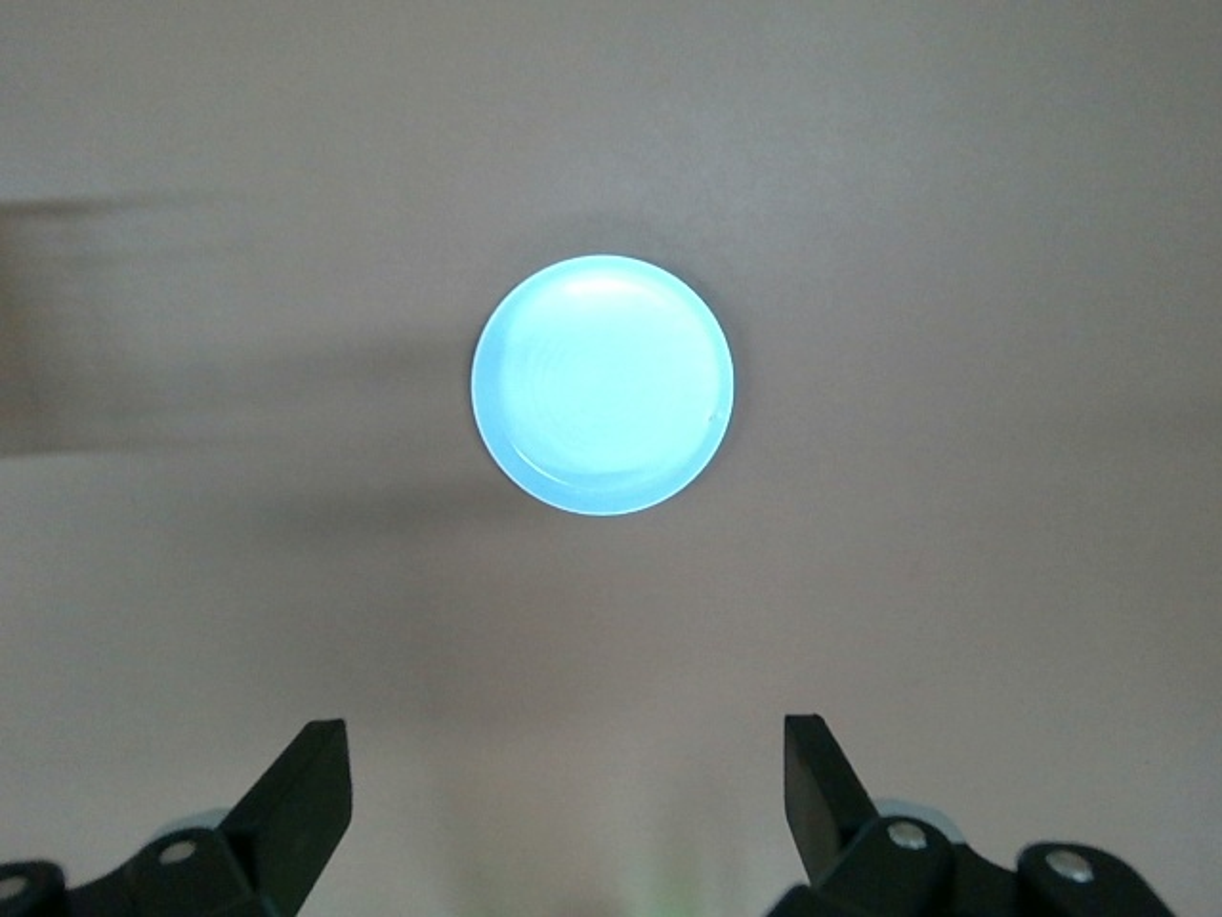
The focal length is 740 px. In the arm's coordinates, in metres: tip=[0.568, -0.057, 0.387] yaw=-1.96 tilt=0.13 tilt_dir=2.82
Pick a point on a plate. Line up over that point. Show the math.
Plate: pixel (602, 383)
Spot straight below the gripper: (590, 416)
Error right in the image ≈ 0.009 m
Error up in the image ≈ 0.025 m
Image right, in the arm's axes = (cos(yaw), sin(yaw)) = (cos(-1.96), sin(-1.96)) = (-0.379, -0.925)
Image up, in the arm's axes = (-sin(yaw), cos(yaw)) = (0.925, -0.379)
Move = error right · image right + error up · image up = 0.009 · (-0.379, -0.925) + 0.025 · (0.925, -0.379) = (0.020, -0.018) m
New position = tip + move = (0.568, -0.057) + (0.020, -0.018) = (0.588, -0.075) m
Distance to move = √(0.020² + (-0.018)²) = 0.027 m
Lined up before the move (within 0.02 m)? 0.027 ≥ 0.02, so no
